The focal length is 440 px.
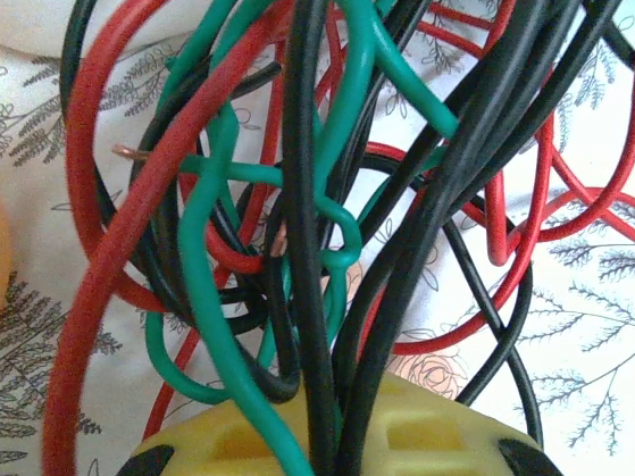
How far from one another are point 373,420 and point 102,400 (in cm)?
7.2

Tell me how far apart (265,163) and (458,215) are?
6.1cm

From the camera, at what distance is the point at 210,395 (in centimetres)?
8.7

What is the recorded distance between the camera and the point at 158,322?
87 millimetres

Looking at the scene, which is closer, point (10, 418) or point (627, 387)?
point (10, 418)

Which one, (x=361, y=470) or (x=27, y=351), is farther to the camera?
(x=27, y=351)

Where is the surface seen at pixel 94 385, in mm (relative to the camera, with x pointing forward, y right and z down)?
(109, -54, 36)

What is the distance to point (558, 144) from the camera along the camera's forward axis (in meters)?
0.15

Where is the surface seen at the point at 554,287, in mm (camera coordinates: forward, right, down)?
(134, 73, 15)

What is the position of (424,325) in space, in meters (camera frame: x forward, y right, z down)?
(0.125, 0.030, 0.025)

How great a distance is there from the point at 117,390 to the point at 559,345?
122mm

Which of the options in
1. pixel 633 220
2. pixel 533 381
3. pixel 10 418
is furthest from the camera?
pixel 633 220

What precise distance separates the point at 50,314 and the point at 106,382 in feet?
0.07

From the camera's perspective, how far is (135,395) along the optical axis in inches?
4.30

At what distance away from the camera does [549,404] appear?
0.405 ft

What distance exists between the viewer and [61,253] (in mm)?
116

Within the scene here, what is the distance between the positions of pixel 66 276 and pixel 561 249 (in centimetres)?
14.5

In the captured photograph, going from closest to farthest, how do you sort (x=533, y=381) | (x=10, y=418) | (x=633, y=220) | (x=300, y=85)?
(x=300, y=85)
(x=10, y=418)
(x=533, y=381)
(x=633, y=220)

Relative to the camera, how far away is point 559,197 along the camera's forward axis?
0.14m

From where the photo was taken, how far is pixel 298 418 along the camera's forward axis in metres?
0.07

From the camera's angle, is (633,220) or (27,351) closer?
(27,351)

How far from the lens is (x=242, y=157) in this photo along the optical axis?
13.2cm

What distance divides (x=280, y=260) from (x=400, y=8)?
0.05 m
